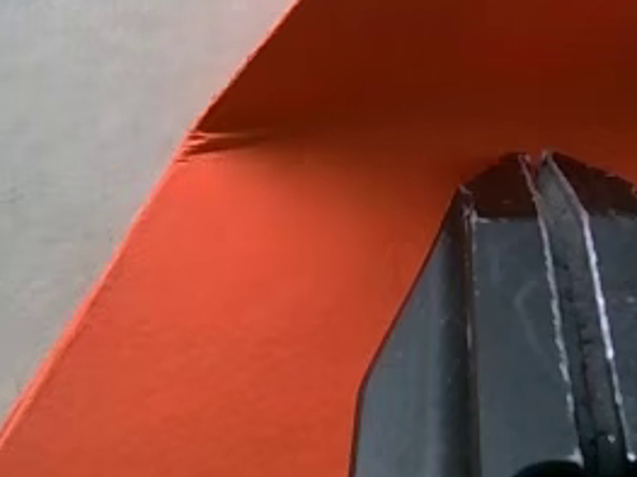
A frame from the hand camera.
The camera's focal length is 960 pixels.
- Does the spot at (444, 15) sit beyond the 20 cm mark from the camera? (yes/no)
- no
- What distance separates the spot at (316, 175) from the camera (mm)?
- approximately 99 mm
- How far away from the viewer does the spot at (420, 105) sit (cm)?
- approximately 10.2 cm
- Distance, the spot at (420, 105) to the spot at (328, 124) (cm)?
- approximately 1.0 cm
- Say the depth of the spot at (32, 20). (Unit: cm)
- approximately 10.6 cm
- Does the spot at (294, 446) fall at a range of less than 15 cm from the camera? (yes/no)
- yes
